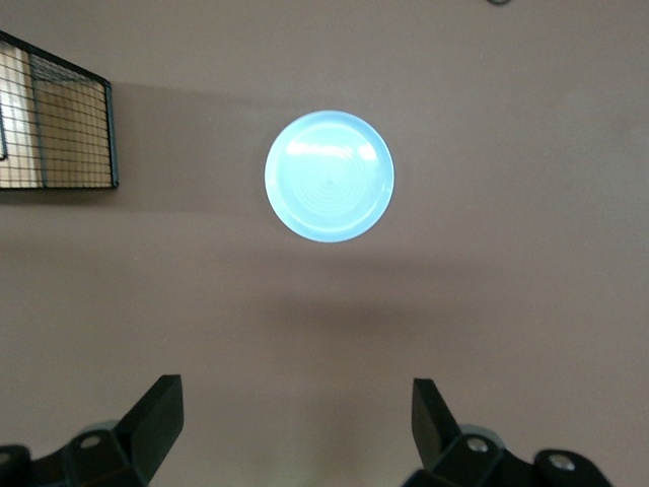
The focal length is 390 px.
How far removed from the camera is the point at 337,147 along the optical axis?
565mm

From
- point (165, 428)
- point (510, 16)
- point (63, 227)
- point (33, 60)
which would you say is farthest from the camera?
point (63, 227)

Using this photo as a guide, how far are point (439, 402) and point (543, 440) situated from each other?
65.2 cm

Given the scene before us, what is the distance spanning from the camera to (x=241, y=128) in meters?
0.574

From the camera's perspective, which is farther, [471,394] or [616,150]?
[471,394]

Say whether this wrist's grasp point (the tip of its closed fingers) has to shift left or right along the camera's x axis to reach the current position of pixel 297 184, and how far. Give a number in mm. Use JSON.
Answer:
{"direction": "left", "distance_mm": 32}

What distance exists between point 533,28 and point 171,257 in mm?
617

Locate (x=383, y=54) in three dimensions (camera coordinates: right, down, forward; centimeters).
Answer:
(7.9, -26.7, 54.7)

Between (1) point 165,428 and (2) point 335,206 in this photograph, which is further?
(2) point 335,206

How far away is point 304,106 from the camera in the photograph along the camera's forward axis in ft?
1.853

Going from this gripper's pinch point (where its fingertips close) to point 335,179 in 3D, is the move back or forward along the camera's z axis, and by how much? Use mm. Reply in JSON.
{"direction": "forward", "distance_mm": 409}

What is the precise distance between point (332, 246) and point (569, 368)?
41.8 cm

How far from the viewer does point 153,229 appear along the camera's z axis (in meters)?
0.606

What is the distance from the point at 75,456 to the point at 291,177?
0.499 m

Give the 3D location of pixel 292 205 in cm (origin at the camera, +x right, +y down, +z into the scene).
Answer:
(-5.1, -5.8, 57.9)

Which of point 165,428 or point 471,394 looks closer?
point 165,428

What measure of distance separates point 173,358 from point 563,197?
65.1cm

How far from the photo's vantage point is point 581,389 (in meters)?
0.613

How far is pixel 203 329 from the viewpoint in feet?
2.063

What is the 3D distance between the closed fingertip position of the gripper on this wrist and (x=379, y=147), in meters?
0.446

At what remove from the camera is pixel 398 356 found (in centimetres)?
61.9

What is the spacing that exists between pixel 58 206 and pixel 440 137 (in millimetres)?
592

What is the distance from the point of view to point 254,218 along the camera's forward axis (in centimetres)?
59.6

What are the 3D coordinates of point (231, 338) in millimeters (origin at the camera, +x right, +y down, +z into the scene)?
(-153, 150, 629)

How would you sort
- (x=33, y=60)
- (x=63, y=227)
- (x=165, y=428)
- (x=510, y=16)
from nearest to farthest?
(x=165, y=428) → (x=33, y=60) → (x=510, y=16) → (x=63, y=227)

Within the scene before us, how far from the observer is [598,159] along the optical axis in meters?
0.554

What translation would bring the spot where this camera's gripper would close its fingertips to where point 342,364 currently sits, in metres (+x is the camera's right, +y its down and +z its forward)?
(0.035, 0.131, 0.463)
